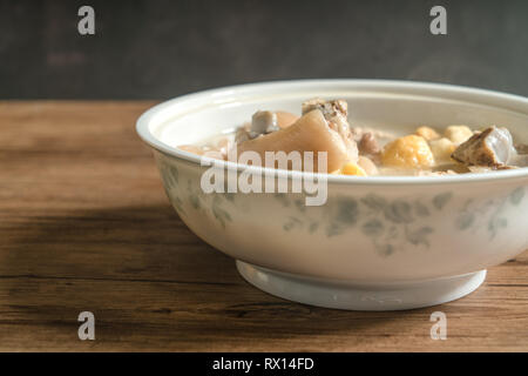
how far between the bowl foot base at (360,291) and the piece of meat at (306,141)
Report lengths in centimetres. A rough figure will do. Roughly 8 centimetres in a straight line.
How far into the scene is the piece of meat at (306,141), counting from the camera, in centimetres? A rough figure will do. 52 centimetres or so.
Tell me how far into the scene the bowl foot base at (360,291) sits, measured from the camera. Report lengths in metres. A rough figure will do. Looks like 0.50 metres.
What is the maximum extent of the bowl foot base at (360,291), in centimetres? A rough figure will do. Looks like 11 centimetres.
